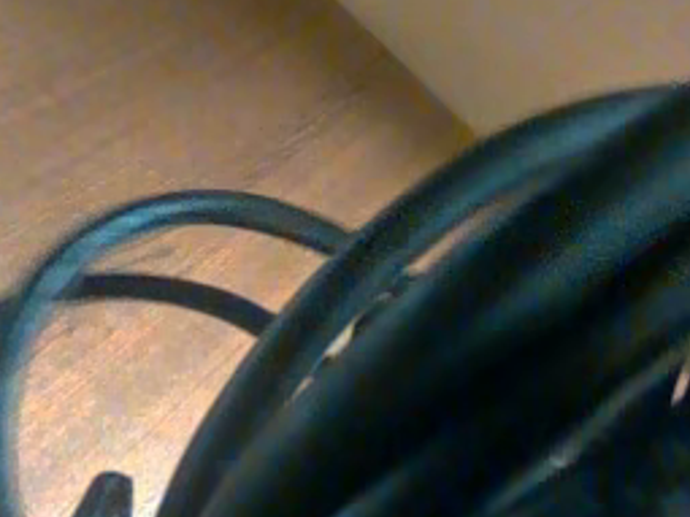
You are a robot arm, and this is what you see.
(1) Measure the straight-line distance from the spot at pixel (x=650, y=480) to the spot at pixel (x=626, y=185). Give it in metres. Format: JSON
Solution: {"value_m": 0.022}
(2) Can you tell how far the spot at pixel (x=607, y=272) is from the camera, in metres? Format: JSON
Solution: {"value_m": 0.072}
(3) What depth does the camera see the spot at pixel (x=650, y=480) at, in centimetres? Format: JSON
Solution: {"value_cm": 6.9}
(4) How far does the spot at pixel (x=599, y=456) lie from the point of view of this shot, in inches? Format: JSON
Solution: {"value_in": 2.8}
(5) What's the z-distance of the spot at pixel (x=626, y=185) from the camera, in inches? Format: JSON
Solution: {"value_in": 2.8}
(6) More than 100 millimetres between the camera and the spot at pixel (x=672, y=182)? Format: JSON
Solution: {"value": false}
